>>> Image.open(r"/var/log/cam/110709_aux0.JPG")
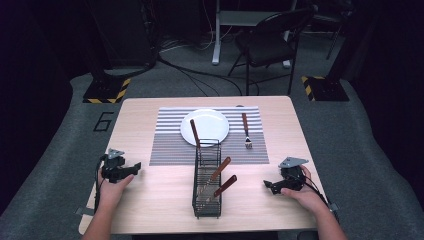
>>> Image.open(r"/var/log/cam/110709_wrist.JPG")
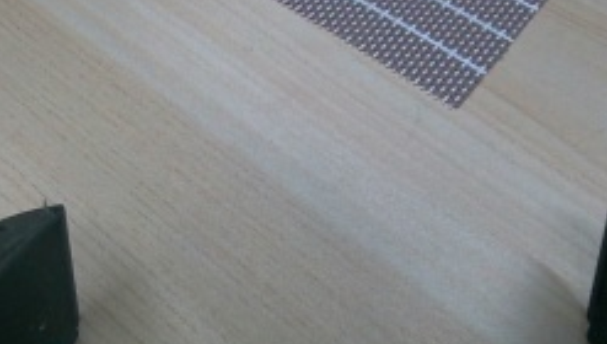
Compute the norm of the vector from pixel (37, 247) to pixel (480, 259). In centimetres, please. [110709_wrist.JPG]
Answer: 10.2 centimeters
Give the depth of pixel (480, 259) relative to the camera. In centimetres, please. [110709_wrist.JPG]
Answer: 13.5 centimeters
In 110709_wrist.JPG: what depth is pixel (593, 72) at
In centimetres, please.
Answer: 16.4 centimeters
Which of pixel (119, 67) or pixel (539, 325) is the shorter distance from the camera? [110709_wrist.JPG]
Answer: pixel (539, 325)
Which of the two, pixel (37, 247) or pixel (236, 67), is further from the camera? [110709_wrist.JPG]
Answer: pixel (236, 67)
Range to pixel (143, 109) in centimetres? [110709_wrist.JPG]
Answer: 15.3 centimeters
